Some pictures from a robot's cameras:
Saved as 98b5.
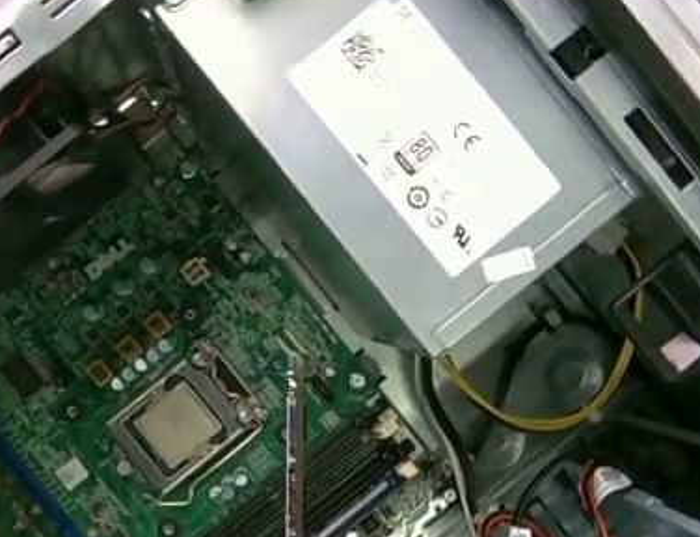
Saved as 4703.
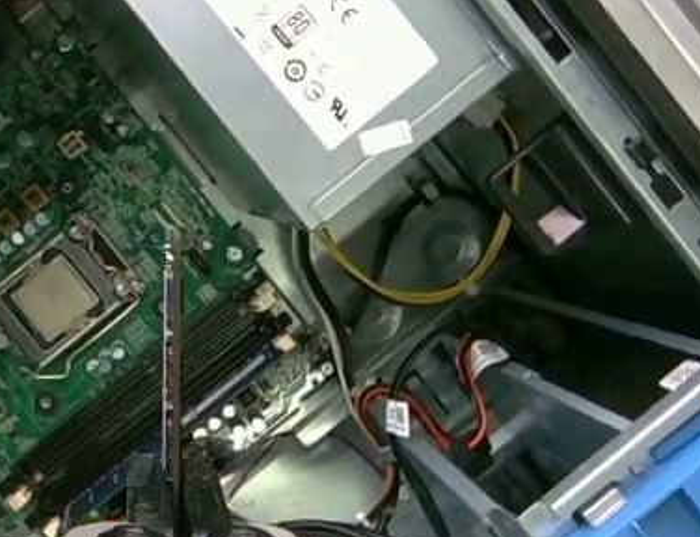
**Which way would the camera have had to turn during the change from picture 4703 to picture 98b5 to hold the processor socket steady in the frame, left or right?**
right

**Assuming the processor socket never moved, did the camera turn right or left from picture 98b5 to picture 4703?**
right

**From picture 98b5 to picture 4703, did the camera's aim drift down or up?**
down

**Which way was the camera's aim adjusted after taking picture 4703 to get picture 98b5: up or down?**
up

